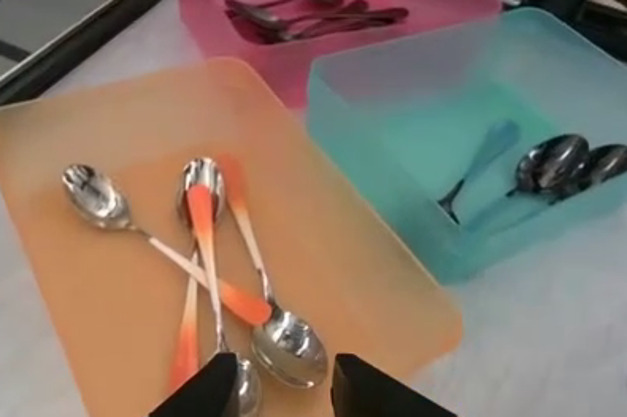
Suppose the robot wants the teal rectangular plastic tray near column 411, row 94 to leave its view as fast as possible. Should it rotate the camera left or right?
left

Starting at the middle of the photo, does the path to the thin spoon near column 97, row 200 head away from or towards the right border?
away from

